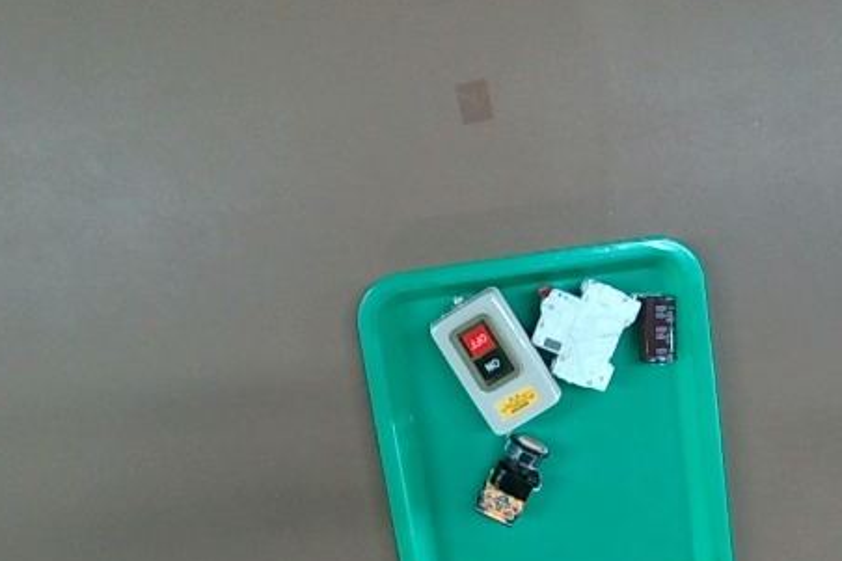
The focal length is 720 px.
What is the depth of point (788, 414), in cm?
59.1
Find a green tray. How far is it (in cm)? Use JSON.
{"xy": [619, 548], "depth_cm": 60.4}
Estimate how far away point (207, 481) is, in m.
0.595
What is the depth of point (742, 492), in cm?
60.2
